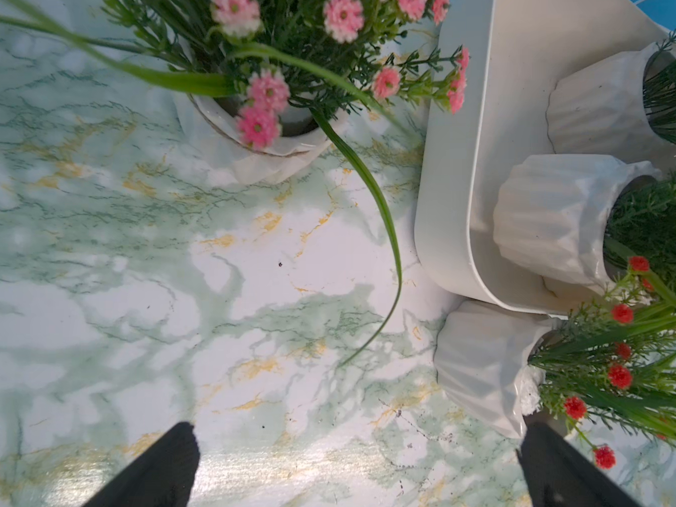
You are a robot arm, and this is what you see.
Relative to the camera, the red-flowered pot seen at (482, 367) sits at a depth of 236 millimetres.
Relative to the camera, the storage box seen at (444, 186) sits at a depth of 229 millimetres.
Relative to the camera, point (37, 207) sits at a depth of 188 millimetres.
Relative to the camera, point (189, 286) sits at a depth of 216 millimetres.
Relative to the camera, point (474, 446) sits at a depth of 305 millimetres.
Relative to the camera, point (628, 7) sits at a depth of 266 millimetres.
